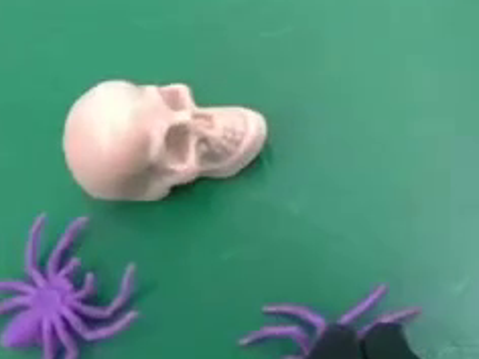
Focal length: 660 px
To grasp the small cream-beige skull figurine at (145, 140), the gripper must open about 0.018 m.
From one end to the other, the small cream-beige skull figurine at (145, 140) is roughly 0.034 m.
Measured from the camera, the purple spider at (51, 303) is 0.115 m away.
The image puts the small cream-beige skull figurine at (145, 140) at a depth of 0.106 m.
